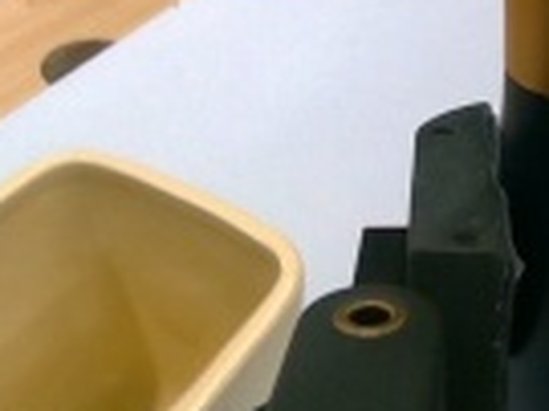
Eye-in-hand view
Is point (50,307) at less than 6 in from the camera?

no

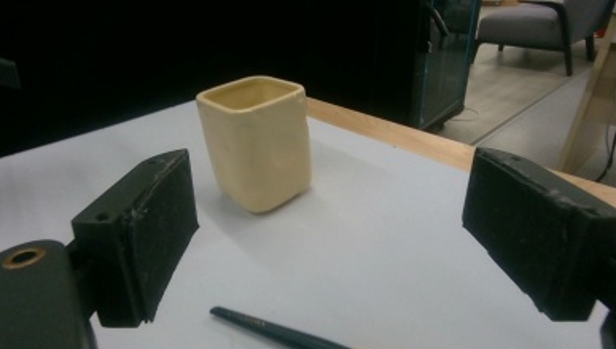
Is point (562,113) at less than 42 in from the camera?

no

